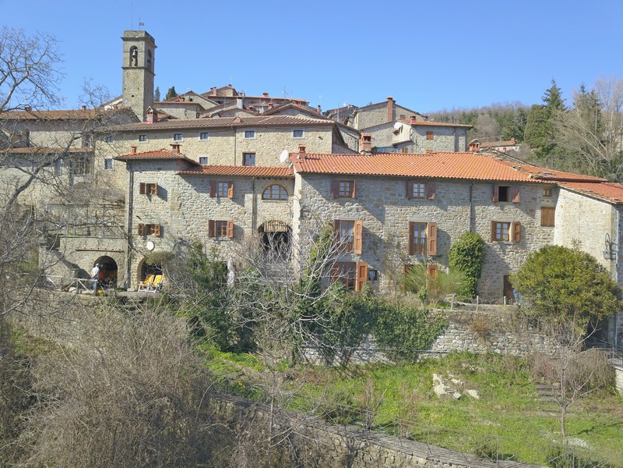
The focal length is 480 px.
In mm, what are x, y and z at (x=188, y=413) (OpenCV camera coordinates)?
(-2999, 4389, 11734)

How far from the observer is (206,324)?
19250 millimetres

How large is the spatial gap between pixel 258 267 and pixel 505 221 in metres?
11.8

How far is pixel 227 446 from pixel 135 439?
8.98ft

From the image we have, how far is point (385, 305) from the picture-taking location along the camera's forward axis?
18969 mm

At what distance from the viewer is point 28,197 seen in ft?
108

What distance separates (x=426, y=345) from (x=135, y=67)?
37.8 meters

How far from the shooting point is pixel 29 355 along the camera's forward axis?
1694 centimetres

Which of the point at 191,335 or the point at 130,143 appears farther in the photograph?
the point at 130,143

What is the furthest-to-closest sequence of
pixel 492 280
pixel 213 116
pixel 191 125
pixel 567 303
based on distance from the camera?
pixel 213 116, pixel 191 125, pixel 492 280, pixel 567 303

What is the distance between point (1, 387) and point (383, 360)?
12.6 m

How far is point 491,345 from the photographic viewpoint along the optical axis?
1855cm

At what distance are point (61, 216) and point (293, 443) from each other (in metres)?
17.4

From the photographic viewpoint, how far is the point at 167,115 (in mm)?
40531

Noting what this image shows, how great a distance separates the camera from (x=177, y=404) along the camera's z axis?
1127 cm

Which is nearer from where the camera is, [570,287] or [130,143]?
[570,287]

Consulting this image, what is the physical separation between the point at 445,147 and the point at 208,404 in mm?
31207

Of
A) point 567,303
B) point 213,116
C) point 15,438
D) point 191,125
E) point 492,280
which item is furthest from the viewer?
point 213,116

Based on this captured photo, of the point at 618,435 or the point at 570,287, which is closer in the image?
the point at 618,435

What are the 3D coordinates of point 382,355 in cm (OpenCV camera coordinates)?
(278, 472, 1872)

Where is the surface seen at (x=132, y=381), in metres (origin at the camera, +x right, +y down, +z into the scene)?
(-3.94, 3.25, 10.57)

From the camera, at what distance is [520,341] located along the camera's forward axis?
18547 mm

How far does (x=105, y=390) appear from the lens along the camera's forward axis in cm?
1031
